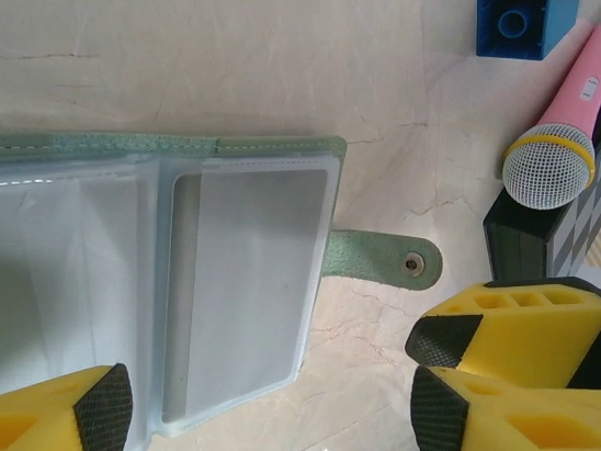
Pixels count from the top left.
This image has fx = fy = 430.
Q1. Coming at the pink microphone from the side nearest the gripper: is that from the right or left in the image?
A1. left

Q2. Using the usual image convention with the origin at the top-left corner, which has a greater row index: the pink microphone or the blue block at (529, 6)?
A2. the pink microphone

